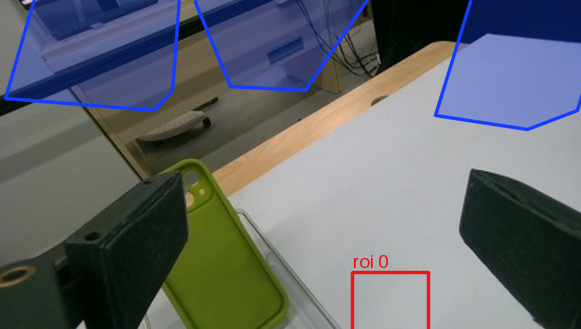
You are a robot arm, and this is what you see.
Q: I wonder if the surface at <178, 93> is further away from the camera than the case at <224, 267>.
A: Yep
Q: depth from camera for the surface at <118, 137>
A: Approx. 125.1 cm
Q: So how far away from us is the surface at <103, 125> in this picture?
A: Approx. 119.7 cm
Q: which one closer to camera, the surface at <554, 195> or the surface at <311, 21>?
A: The surface at <554, 195>
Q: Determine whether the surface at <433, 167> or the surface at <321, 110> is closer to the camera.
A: The surface at <433, 167>
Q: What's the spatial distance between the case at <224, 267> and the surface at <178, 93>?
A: Approx. 123.2 cm
